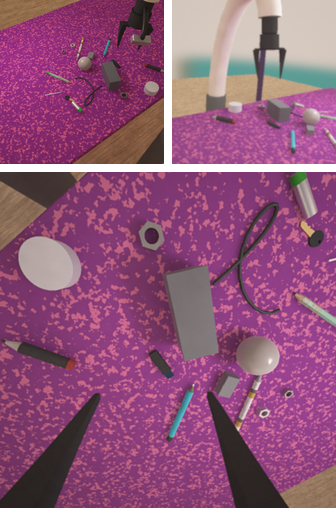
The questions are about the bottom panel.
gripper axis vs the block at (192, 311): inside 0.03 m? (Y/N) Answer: N
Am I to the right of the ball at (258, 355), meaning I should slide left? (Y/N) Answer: N
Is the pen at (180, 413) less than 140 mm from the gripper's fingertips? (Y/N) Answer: N
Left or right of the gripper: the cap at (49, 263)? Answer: For the cap at (49, 263), it's left.
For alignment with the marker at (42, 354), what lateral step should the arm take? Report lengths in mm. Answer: About 156 mm left, I think.
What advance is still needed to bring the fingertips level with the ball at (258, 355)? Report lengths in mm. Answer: That'd be 109 mm.
